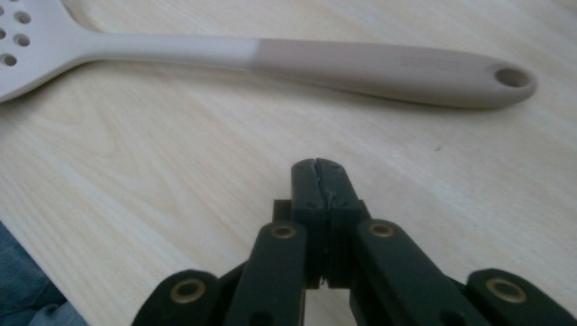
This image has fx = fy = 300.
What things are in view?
A beige utensil with holes in its head, a dark gripper, a pale wood-grain surface and some blue fabric.
How far apart, point to point, are the handle @ <381, 64> and the spot at pixel <501, 137>?
~66 millimetres
Depth order question: does the handle @ <381, 64> come after the spot at pixel <206, 148> going away from the camera?
no
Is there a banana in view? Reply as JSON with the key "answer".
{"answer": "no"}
In this picture, how far from the camera is the spot at pixel <313, 80>?
About 142 millimetres from the camera.
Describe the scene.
A beige kitchen utensil with a holed head lies across a pale wood-grain surface. The dark jaws of a gripper reach in from the bottom, close together. A bit of blue fabric shows in the lower left corner.
Along the viewing direction, how far away is the spot at pixel <275, 135>?
About 150 millimetres from the camera.
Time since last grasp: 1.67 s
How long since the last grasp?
1.67 s
